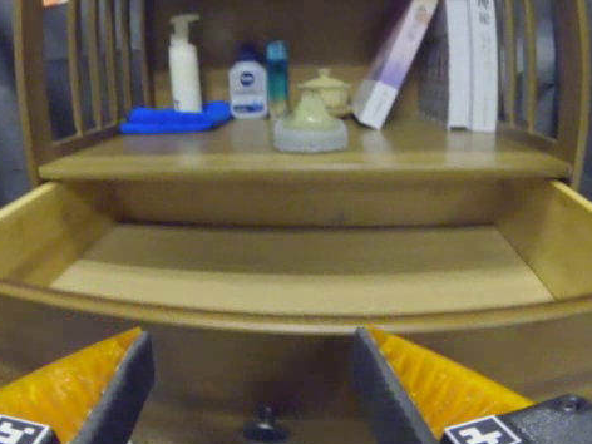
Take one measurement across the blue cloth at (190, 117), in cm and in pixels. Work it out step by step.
Physical span ≈ 16.4 cm
Edge pixels: (121, 123), (230, 114)
Span in the image = √((230 - 121)² + (123 - 114)²) = 109 px
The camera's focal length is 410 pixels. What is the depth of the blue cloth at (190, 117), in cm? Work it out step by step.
Depth = focal length · physical span / span in the image = 410 · 16.4 / 109 = 61.7 cm
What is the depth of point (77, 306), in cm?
15.4
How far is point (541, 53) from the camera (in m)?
0.842
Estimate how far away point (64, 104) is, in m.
0.997
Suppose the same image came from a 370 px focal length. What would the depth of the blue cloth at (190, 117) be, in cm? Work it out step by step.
Depth = focal length · physical span / span in the image = 370 · 16.4 / 109 = 55.7 cm
